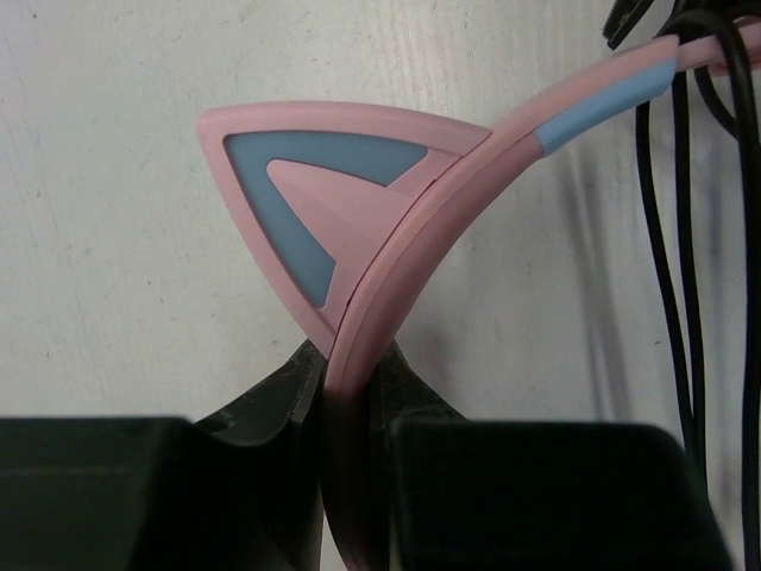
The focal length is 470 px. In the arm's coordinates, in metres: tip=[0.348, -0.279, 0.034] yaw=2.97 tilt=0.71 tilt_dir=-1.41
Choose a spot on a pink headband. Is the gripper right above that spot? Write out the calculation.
Pink headband: pixel (476, 155)
Spot straight below the gripper: (372, 324)
Gap right in the picture ≈ 0.038 m
Gap up in the picture ≈ 0.055 m
Picture right, in the arm's axes = (cos(yaw), sin(yaw)) = (cos(2.97), sin(2.97)) = (-0.985, 0.171)
Picture up, in the arm's axes = (-sin(yaw), cos(yaw)) = (-0.171, -0.985)
Move = gap right × picture right + gap up × picture up = 0.038 × (-0.985, 0.171) + 0.055 × (-0.171, -0.985) = (-0.047, -0.048) m
Target = tip + move = (0.348, -0.279) + (-0.047, -0.048) = (0.301, -0.327) m
Distance to move = √((-0.047)² + (-0.048)²) = 0.067 m
Lined up (within 0.02 m)? 0.067 ≥ 0.02, so no
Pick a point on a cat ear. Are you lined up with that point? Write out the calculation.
Cat ear: pixel (321, 189)
Spot straight below the gripper: (372, 324)
Gap right in the picture ≈ 0.009 m (measured in the arm's xy plane; from this camera angle, the point appears left of the landing spot)
Gap up in the picture ≈ 0.048 m
Picture right, in the arm's axes = (cos(yaw), sin(yaw)) = (cos(2.97), sin(2.97)) = (-0.985, 0.171)
Picture up, in the arm's axes = (-sin(yaw), cos(yaw)) = (-0.171, -0.985)
Move = gap right × picture right + gap up × picture up = 0.009 × (-0.985, 0.171) + 0.048 × (-0.171, -0.985) = (-0.017, -0.046) m
Target = tip + move = (0.348, -0.279) + (-0.017, -0.046) = (0.331, -0.325) m
Distance to move = √((-0.017)² + (-0.046)²) = 0.049 m
Lined up (within 0.02 m)? 0.049 ≥ 0.02, so no
